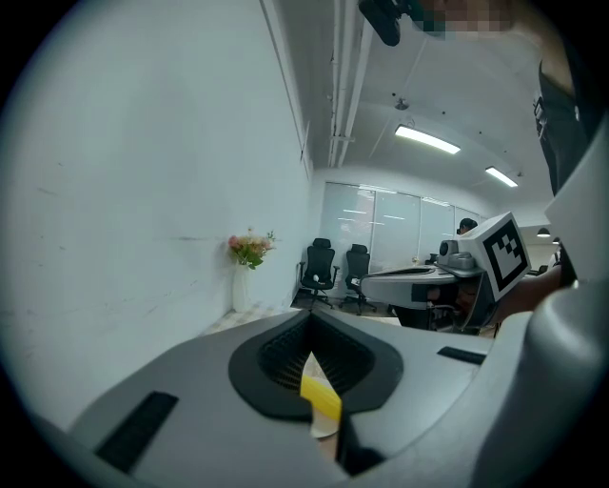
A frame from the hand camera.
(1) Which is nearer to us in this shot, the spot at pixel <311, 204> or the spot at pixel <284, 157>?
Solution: spot at pixel <284, 157>
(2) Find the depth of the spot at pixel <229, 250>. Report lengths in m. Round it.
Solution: 0.5
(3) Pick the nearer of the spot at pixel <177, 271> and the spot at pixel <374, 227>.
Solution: spot at pixel <177, 271>
